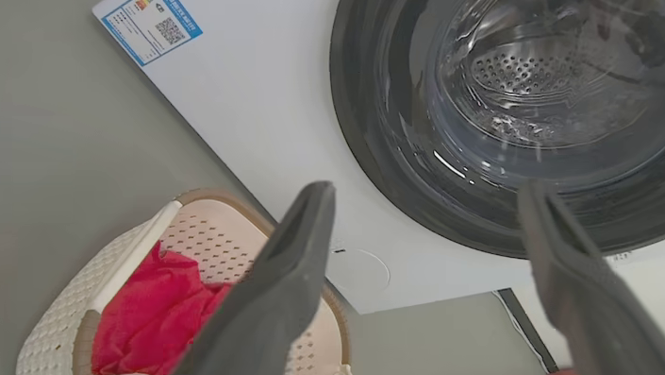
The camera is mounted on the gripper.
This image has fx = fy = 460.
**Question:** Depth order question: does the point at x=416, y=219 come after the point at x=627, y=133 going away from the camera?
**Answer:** Yes

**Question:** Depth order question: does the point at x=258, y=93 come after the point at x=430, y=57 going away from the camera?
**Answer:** Yes

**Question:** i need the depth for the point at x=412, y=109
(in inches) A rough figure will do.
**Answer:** 21 inches

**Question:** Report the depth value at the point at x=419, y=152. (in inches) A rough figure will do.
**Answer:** 22 inches

